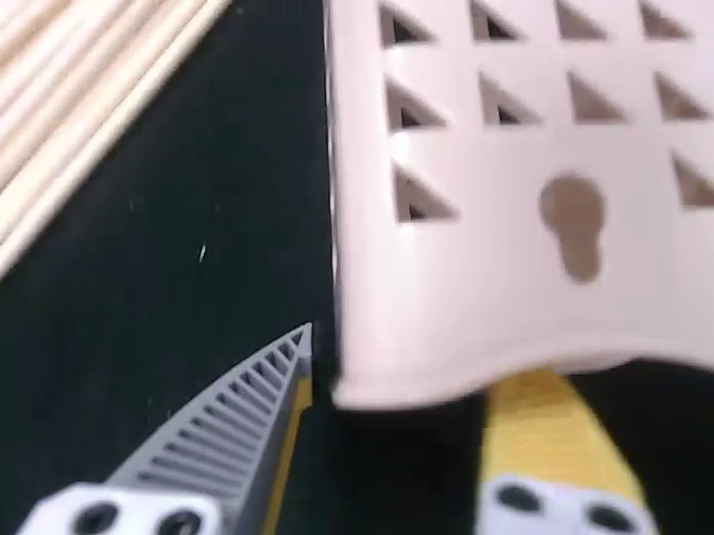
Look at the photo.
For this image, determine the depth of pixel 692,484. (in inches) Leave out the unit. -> 6
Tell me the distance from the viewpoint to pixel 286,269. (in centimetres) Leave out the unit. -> 17
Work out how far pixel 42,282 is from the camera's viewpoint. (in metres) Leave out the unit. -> 0.16
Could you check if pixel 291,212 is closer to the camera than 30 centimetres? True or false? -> True.
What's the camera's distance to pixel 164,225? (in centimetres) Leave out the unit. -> 17
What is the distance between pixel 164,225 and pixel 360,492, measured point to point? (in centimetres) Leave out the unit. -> 11
